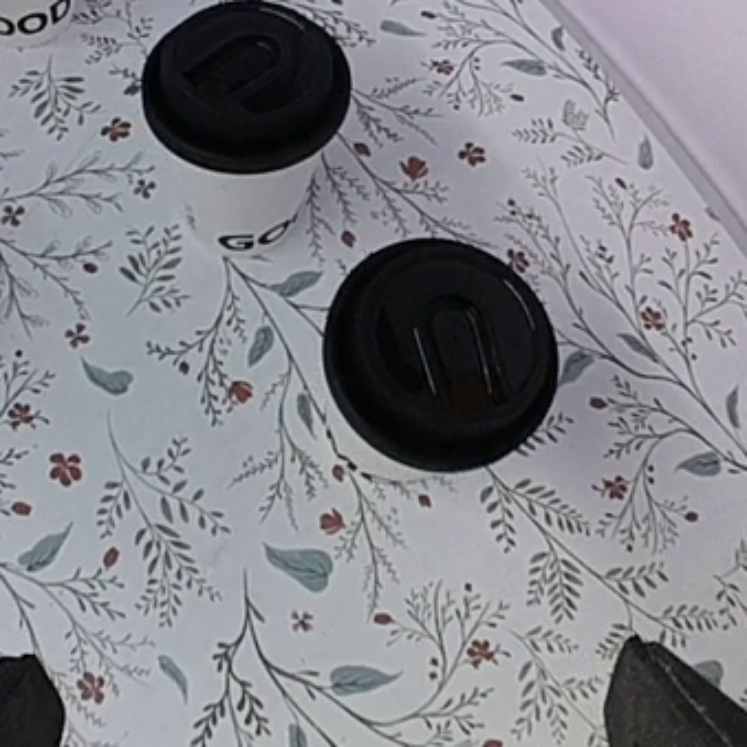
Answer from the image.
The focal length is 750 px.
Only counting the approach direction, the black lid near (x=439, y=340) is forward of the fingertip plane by 7 in.
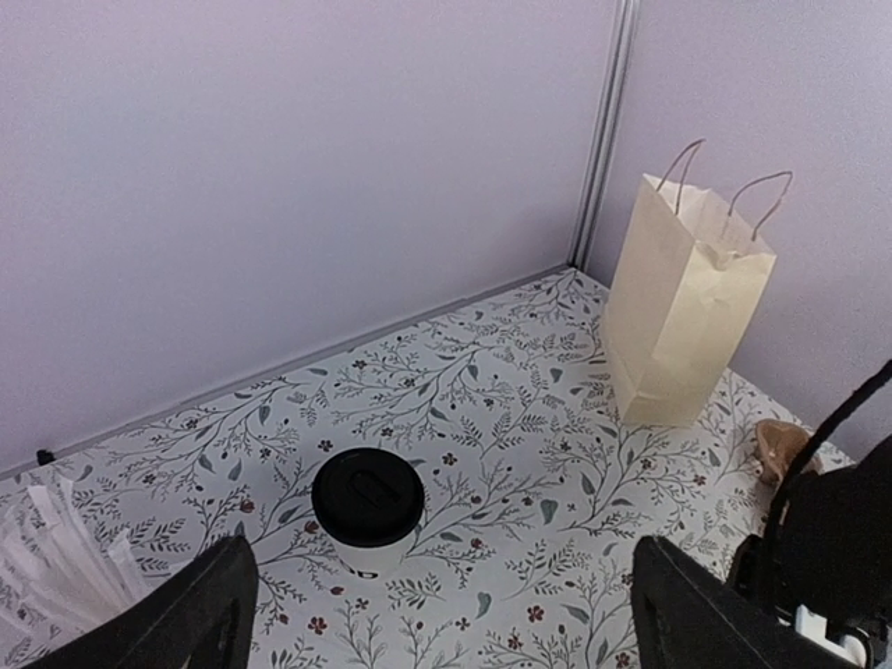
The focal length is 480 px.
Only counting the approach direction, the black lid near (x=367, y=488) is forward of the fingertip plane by 8 in.
